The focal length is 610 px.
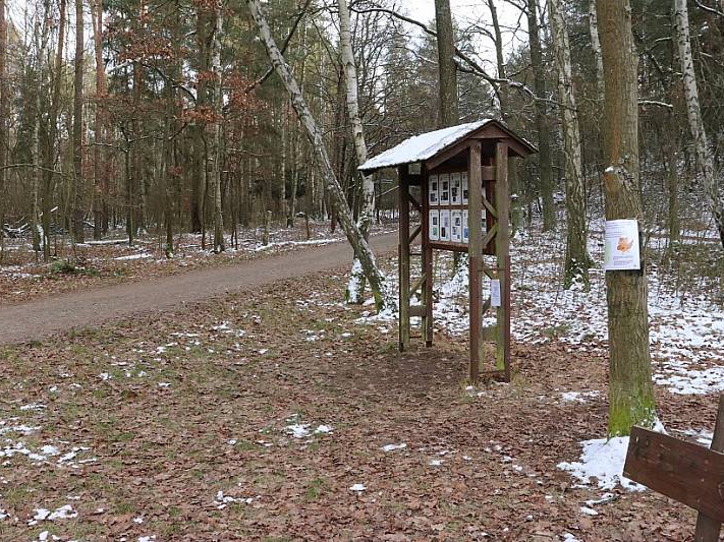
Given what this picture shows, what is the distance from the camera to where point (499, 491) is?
4363 millimetres

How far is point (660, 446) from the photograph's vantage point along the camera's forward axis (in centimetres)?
240

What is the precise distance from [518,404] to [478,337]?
971mm

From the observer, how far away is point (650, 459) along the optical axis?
244 centimetres

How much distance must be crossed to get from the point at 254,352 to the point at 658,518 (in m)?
6.23

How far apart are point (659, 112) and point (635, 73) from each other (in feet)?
44.3

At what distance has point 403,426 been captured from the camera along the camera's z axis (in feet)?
19.3

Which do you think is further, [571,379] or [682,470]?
[571,379]

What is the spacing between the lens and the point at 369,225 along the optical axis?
37.9ft

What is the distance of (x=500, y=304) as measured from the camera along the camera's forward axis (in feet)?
22.8

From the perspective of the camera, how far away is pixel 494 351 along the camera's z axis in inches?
332

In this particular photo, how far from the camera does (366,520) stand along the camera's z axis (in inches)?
161

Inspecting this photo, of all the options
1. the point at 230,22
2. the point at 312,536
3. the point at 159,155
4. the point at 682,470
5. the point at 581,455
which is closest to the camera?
the point at 682,470

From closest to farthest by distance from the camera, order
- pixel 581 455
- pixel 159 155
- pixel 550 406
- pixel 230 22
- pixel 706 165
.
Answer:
pixel 581 455, pixel 550 406, pixel 706 165, pixel 230 22, pixel 159 155

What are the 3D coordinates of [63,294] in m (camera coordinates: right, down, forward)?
(-6.41, 0.50, 13.28)

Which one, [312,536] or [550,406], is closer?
[312,536]

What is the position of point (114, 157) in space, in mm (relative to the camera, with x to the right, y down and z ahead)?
(-14040, -6473, 35053)

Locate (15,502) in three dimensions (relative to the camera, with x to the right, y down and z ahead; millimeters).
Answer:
(-2519, 1690, 4505)

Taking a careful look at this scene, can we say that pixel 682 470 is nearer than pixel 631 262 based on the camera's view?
Yes

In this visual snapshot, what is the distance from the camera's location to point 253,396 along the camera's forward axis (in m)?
7.05

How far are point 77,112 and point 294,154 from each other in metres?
12.1

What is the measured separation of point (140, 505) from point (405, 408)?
9.54ft

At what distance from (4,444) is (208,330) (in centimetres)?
457
